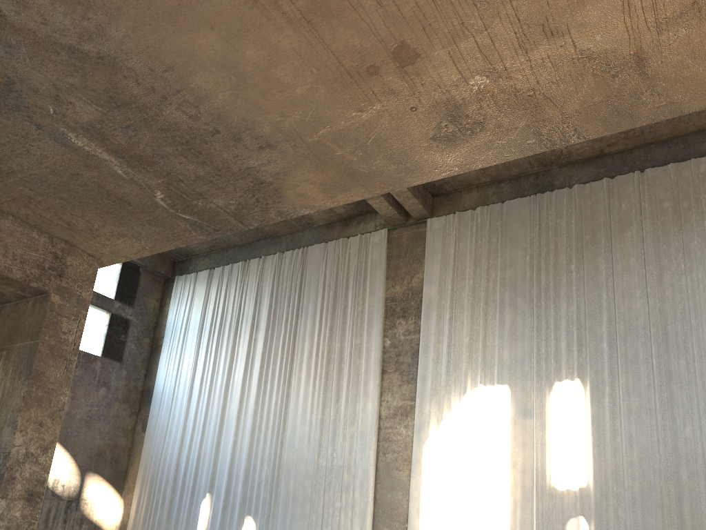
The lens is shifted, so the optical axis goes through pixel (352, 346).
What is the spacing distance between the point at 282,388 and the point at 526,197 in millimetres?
7351

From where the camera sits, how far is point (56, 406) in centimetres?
611

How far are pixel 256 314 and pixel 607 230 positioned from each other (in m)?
9.13

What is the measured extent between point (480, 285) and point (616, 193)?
323 centimetres

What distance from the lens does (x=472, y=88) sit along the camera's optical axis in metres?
3.79

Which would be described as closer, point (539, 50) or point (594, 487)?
point (539, 50)

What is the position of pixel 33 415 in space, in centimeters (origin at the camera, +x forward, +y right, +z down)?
(590, -311, 66)

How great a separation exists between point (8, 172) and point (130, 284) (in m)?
13.9

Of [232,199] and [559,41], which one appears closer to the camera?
[559,41]

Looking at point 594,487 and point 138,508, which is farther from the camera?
point 138,508

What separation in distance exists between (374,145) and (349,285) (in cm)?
1083

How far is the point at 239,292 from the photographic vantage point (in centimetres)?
1729

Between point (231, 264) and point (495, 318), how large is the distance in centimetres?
846

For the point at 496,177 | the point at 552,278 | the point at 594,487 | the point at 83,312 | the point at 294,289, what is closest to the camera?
the point at 83,312

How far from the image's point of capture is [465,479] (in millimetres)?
12071

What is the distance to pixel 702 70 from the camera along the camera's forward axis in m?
3.49

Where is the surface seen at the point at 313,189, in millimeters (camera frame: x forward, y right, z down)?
(5018, -328, -1304)

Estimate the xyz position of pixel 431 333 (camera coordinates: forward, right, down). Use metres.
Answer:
(13.51, 1.76, -0.30)

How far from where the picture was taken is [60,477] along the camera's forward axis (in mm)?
16010

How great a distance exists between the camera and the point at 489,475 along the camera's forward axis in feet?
38.8

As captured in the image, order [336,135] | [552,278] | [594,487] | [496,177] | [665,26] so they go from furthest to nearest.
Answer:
[496,177] > [552,278] > [594,487] > [336,135] > [665,26]

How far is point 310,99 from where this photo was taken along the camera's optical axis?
13.1 feet

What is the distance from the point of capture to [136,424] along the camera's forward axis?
59.7ft
